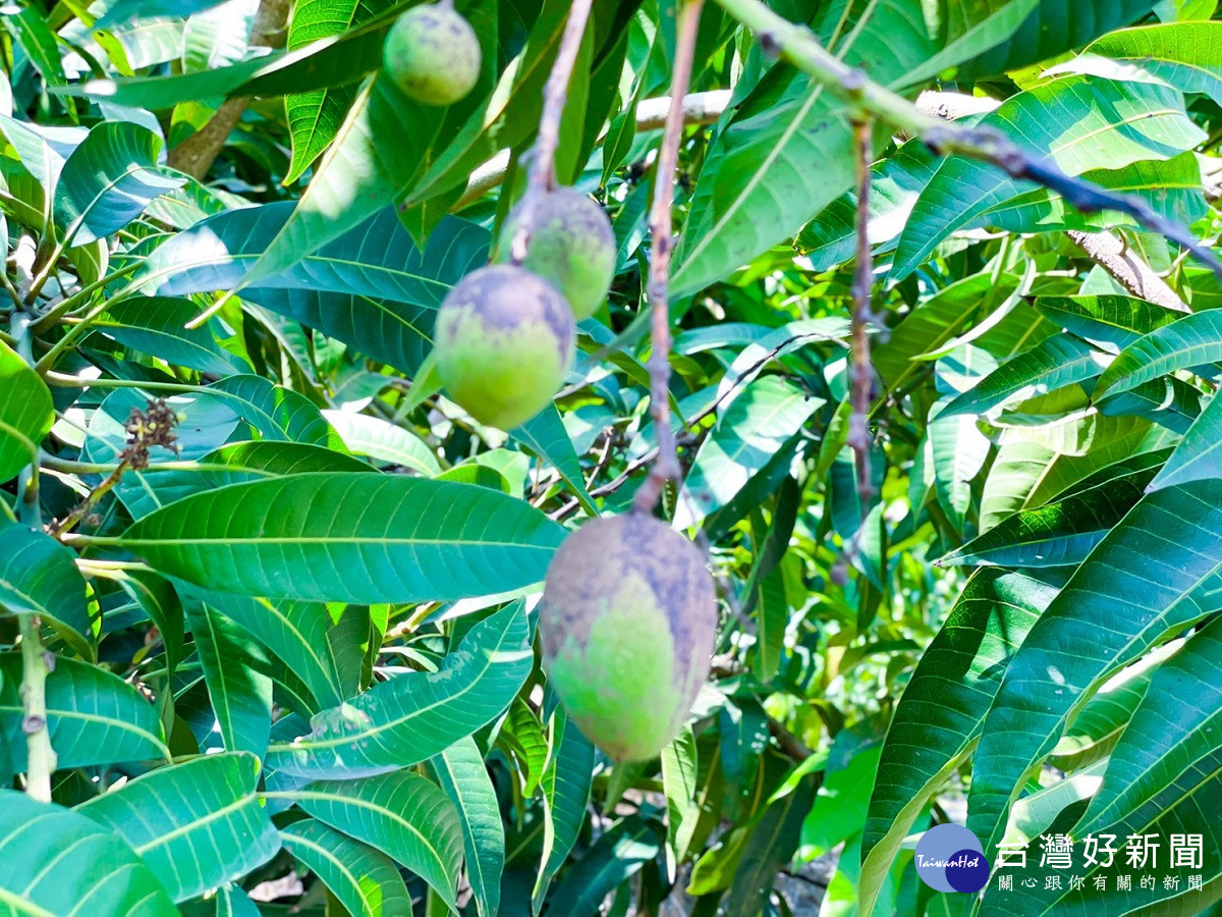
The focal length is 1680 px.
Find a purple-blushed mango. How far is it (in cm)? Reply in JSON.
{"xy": [627, 632], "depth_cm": 67.1}
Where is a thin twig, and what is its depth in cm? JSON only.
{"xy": [862, 319], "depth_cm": 65.3}
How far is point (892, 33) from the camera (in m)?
0.899
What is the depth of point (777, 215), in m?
0.783
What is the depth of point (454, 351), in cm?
67.4
